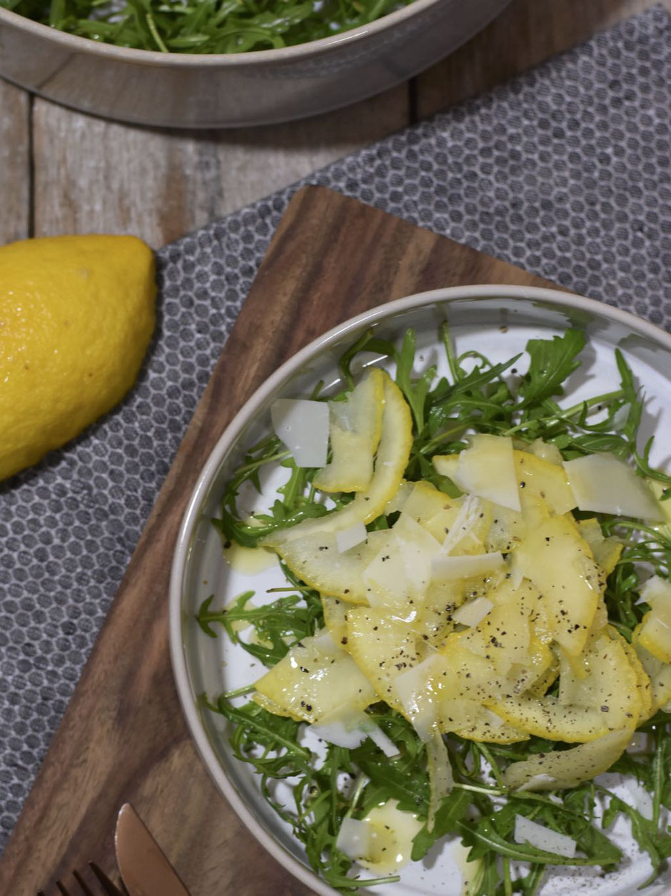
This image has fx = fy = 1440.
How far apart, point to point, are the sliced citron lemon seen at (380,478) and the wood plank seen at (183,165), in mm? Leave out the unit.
148
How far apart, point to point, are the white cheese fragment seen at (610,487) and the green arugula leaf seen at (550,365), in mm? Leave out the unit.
44
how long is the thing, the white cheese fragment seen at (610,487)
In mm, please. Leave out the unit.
35
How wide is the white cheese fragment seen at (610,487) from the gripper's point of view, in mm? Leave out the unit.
18
